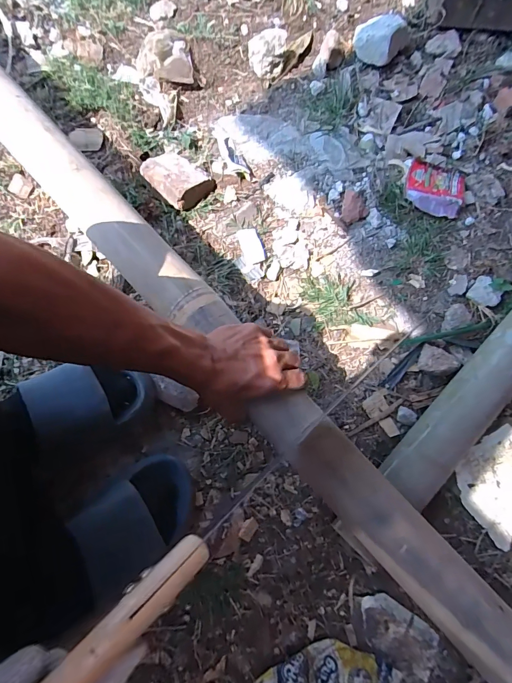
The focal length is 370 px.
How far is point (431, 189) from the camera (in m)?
0.63
